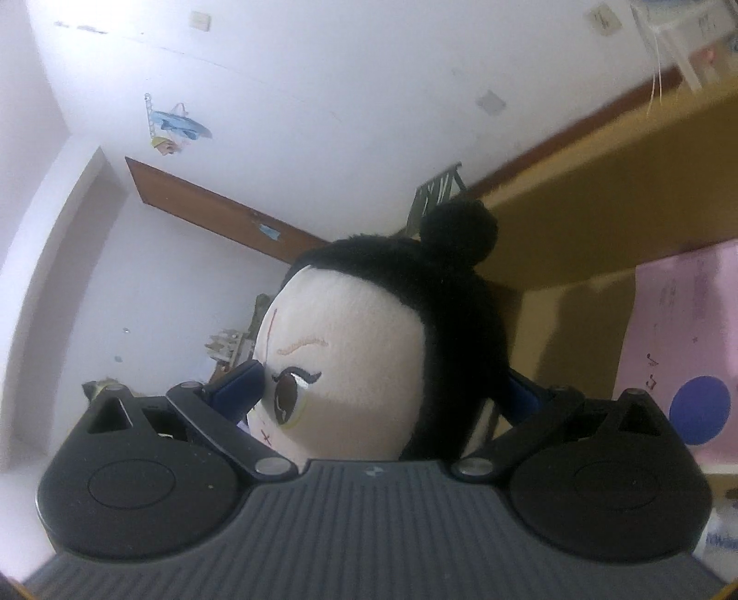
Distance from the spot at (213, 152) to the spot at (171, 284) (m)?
Roughly 1.545m
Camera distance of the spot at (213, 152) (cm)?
Roughly 173.8cm
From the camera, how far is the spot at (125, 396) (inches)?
Roughly 2.9in
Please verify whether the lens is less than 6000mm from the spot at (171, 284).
Yes
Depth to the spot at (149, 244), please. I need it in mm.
Roughly 2694mm
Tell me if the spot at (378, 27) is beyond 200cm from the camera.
No
